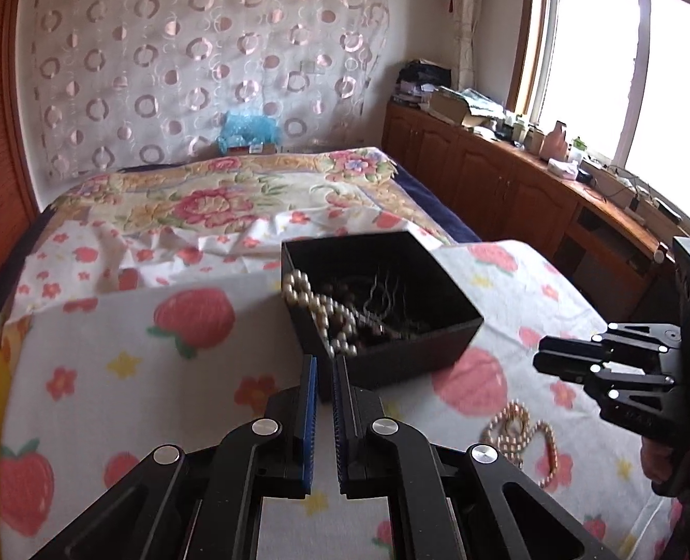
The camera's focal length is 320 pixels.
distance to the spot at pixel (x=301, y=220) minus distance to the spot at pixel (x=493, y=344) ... 66 cm
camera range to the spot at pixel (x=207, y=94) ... 154 cm
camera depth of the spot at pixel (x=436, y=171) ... 180 cm
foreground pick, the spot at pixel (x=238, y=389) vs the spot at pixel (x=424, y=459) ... the spot at pixel (x=424, y=459)
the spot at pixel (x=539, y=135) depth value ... 137 cm
